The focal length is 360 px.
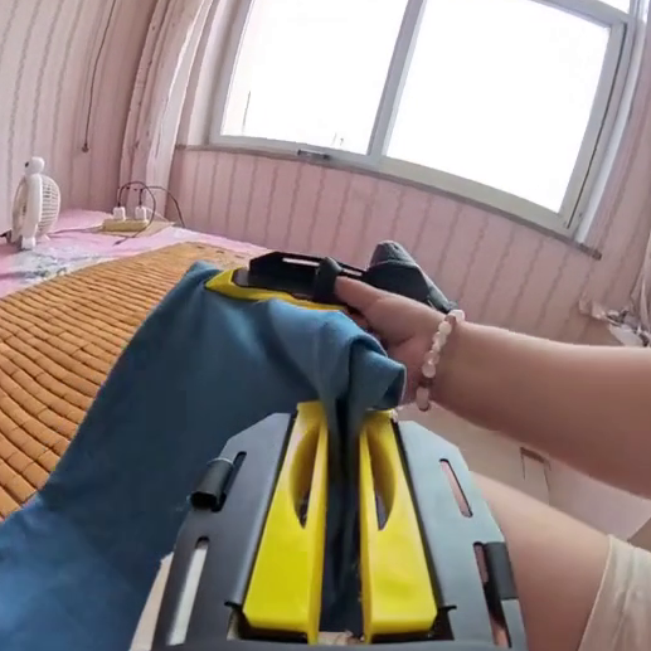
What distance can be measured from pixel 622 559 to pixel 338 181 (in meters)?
1.832

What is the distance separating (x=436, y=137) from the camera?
1634 mm

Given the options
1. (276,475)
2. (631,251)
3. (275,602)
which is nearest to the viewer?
(275,602)

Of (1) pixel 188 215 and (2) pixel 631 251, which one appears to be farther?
(1) pixel 188 215

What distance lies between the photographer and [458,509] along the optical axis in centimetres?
7.3

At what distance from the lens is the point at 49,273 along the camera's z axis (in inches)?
32.86

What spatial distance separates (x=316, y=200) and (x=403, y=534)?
6.178ft

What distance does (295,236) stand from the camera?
190.3 centimetres

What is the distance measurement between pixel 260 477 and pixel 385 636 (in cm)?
4.9

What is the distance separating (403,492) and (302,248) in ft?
6.193

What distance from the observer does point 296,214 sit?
187.4cm

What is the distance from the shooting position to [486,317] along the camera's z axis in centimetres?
163.9

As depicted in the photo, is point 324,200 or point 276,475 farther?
point 324,200

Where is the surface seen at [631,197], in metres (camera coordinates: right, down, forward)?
(1.321, -0.658, 1.196)

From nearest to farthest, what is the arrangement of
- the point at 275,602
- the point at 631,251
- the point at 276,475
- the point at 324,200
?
the point at 275,602
the point at 276,475
the point at 631,251
the point at 324,200

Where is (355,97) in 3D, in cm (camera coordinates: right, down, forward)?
(13.6, -122.1, 172.5)

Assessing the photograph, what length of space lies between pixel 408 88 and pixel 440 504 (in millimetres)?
2018

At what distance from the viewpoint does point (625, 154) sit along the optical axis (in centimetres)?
115.2

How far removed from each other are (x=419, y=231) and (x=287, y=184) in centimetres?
72.8

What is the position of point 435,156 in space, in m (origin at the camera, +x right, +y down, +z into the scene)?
(0.523, -0.864, 1.665)

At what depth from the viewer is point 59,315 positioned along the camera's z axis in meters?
0.632

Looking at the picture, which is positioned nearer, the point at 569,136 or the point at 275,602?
the point at 275,602

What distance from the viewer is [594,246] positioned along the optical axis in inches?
52.91
